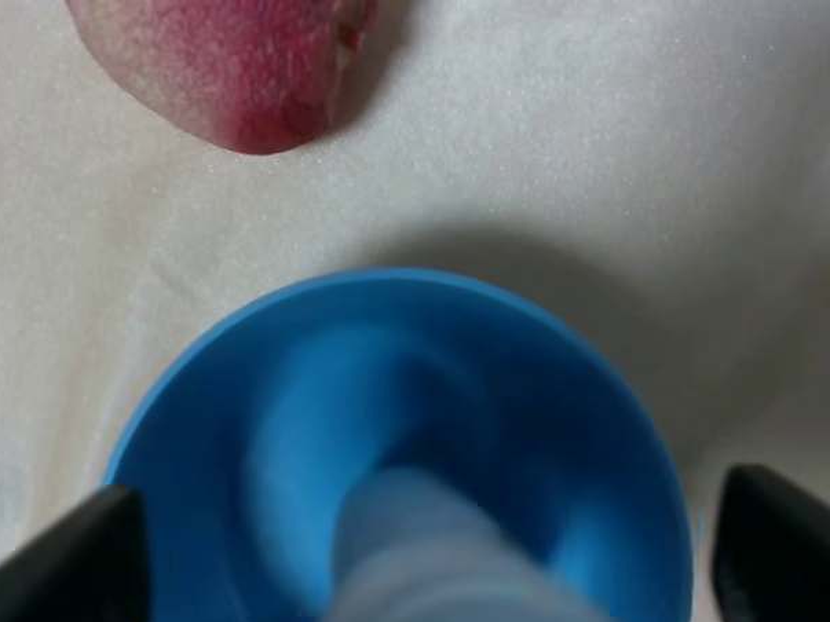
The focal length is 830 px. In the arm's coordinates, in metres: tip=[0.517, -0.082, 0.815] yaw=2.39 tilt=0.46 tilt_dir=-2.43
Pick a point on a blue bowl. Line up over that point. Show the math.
Blue bowl: at (348, 374)
Spot straight below the gripper: (393, 476)
Gap right in the image: about -0.011 m
Gap up in the image: about 0.025 m
Image right, in the arm's axes = (cos(yaw), sin(yaw)) = (cos(2.39), sin(2.39)) = (-0.731, 0.683)
Image up, in the arm's axes = (-sin(yaw), cos(yaw)) = (-0.683, -0.731)
Move = gap right * image right + gap up * image up = -0.011 * (-0.731, 0.683) + 0.025 * (-0.683, -0.731) = (-0.009, -0.026) m
Goal = tip + move = (0.517, -0.082) + (-0.009, -0.026) = (0.508, -0.108) m
Length of the move = sqrt((-0.009)^2 + (-0.026)^2) = 0.028 m
Lined up before the move (within 0.02 m)? 0.028 >= 0.02, so no
